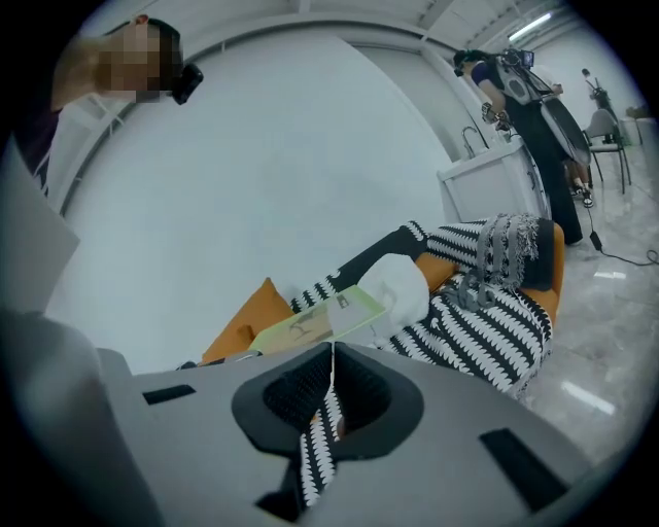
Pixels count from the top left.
Of the pair the surface at (219, 217) and the white blanket @ (403, 288), the one farther out is the surface at (219, 217).
The surface at (474, 236) is at a depth of 48.3 cm.
The distance from the camera to the surface at (243, 272) is 71.2 cm.
The book @ (315, 321) sits 25.3 cm from the camera.
Along the camera's viewing axis, the surface at (328, 201) is 75.9 cm out.
Of the surface at (367, 300) and the surface at (249, 181), the one sitting further away is the surface at (249, 181).
